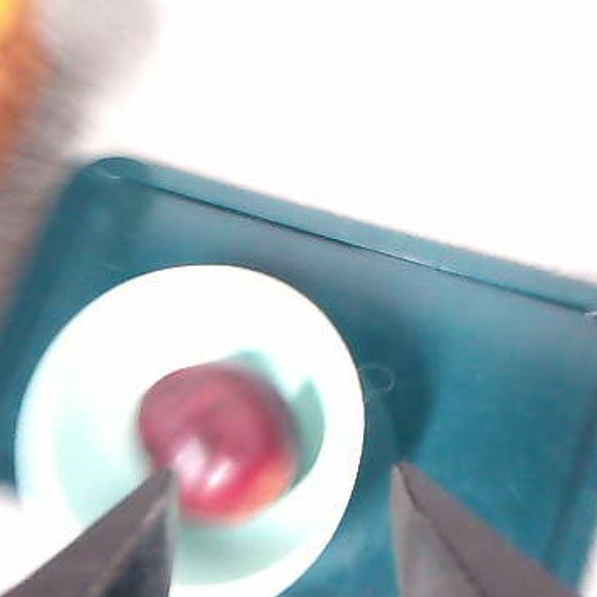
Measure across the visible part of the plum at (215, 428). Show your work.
Actual size ~ 5.6 cm
Endpoints: (180, 369), (263, 507)
Apparent size = sqrt((263 - 180)**2 + (507 - 369)**2) = 161 px
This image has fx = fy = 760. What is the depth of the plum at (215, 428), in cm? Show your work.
Distance = focal length * actual size / apparent size = 760 * 5.6 / 161 = 26.4 cm
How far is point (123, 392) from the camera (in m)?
0.307
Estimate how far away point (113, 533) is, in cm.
9.8
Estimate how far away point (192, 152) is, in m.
0.355
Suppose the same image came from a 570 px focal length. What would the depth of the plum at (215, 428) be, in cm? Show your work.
Distance = focal length * actual size / apparent size = 570 * 5.6 / 161 = 19.8 cm
